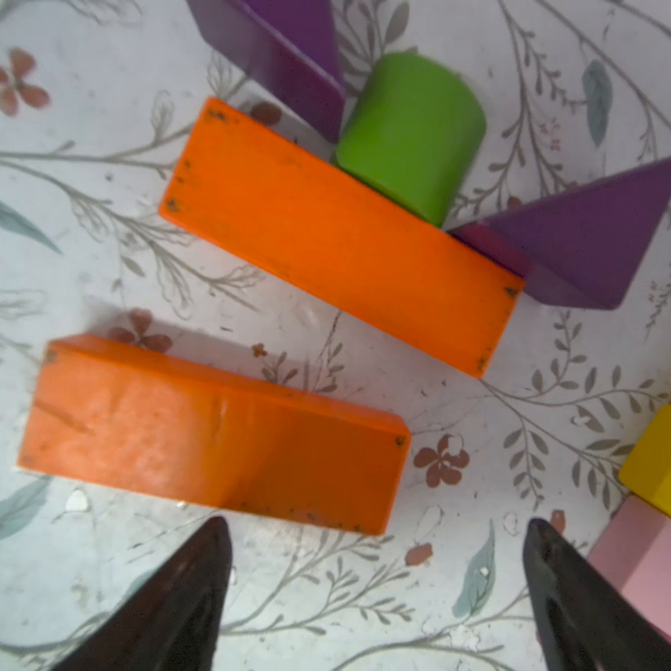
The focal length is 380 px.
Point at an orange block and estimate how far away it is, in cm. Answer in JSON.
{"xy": [145, 423], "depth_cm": 8.9}
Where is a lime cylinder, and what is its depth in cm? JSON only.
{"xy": [417, 124], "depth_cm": 9.1}
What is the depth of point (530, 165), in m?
0.114
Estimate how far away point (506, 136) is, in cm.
11.2
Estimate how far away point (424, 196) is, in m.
0.094
